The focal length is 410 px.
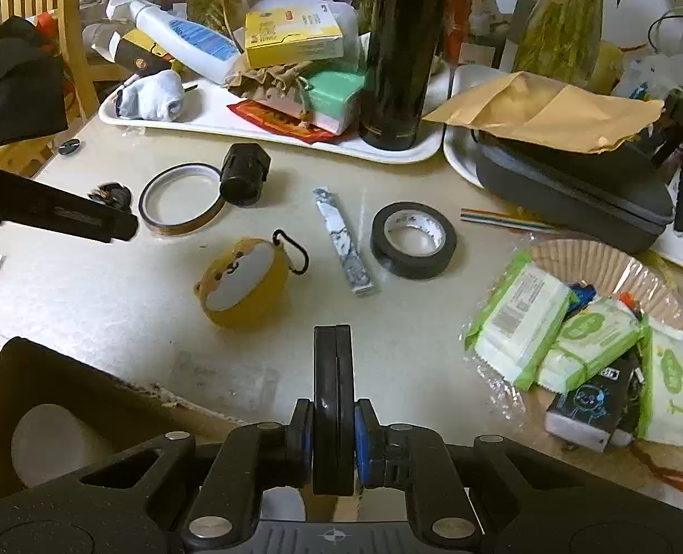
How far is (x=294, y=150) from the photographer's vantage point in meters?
0.415

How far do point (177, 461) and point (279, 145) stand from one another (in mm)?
391

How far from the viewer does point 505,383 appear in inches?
10.30

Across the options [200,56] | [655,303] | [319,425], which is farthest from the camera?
[200,56]

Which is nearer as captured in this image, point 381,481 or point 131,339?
point 381,481

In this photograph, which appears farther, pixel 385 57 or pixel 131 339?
pixel 385 57

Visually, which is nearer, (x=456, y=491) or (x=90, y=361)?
(x=456, y=491)

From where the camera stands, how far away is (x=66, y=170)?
397mm

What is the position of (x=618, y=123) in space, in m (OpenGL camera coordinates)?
(0.213, 0.123, -0.252)

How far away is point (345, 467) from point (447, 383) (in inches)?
6.99

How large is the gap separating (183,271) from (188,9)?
41.9 cm

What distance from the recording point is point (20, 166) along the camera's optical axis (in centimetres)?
54.5

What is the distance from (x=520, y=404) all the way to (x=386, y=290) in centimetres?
13.4

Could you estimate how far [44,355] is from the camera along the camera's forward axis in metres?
0.205

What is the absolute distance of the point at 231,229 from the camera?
1.152 ft

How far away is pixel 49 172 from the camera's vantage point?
39.6 centimetres

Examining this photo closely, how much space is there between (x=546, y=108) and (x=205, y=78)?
421 millimetres

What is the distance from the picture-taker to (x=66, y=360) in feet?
0.632

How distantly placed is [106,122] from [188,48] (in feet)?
0.446

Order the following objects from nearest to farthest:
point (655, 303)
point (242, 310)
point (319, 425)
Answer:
point (319, 425)
point (242, 310)
point (655, 303)

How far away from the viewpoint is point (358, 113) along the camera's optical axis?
41.7cm

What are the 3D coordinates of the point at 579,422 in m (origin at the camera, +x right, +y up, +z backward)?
(0.155, -0.091, -0.224)

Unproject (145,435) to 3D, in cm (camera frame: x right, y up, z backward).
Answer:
(-12.9, -10.2, -23.6)
